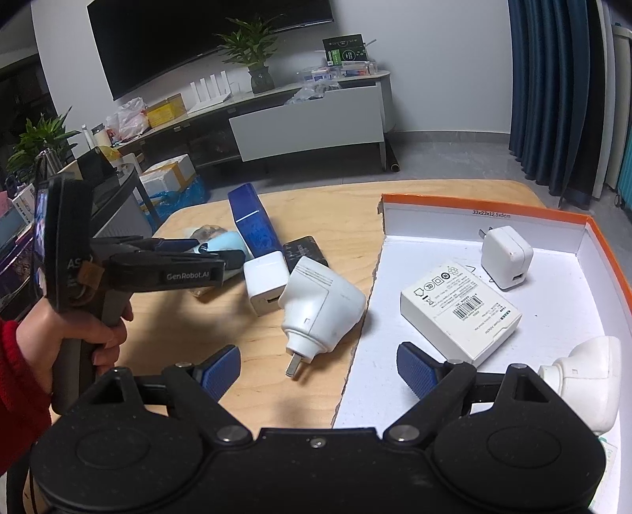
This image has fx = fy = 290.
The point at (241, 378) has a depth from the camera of 21.5 cm.
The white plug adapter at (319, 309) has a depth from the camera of 19.3 cm.
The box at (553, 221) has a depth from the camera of 21.7 cm.
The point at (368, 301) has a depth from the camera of 24.7 cm.
